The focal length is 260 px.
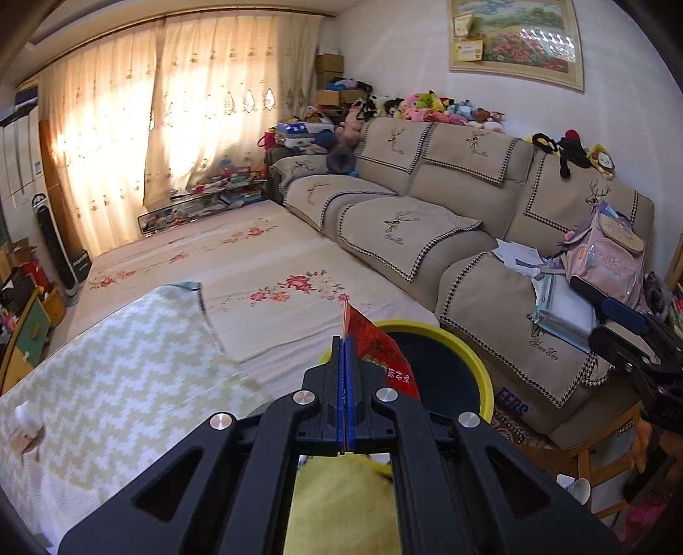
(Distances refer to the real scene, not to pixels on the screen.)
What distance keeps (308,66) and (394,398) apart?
3.10 metres

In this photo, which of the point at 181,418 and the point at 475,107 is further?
the point at 475,107

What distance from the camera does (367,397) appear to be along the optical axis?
3.30 inches

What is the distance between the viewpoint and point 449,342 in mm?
365

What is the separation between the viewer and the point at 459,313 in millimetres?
897

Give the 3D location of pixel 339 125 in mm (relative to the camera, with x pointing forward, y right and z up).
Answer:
(2152, 5, 1460)

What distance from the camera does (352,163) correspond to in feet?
6.65

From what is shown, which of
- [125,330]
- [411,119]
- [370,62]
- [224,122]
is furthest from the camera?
[224,122]

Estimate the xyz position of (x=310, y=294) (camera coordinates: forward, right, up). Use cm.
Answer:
(120.9, -13.3, -6.2)

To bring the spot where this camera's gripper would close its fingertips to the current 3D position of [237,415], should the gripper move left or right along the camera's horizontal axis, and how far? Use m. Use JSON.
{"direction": "left", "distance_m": 0.098}

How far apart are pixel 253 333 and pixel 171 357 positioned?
0.77 m

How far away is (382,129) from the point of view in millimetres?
1799

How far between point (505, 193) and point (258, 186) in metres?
2.08

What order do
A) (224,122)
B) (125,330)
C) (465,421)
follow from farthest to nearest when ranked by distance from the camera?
(224,122) → (125,330) → (465,421)

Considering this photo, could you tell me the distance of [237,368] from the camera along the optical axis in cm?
25.9

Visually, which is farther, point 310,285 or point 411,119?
point 411,119

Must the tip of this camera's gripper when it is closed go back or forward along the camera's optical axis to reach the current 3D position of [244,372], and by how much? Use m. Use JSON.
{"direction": "forward", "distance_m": 0.125}

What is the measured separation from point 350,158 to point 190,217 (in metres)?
1.49

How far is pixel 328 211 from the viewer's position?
5.061ft

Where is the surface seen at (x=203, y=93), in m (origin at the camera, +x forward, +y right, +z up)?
(1.763, -1.287, 1.784)

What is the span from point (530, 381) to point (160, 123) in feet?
10.24

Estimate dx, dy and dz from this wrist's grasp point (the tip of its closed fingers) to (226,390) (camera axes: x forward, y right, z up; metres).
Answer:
(0.107, -0.116, -0.078)

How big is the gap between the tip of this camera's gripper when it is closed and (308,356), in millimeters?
831

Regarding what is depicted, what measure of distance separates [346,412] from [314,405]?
1.1cm

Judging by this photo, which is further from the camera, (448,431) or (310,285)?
(310,285)

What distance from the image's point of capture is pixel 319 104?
86.28 inches

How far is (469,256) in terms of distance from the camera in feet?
3.35
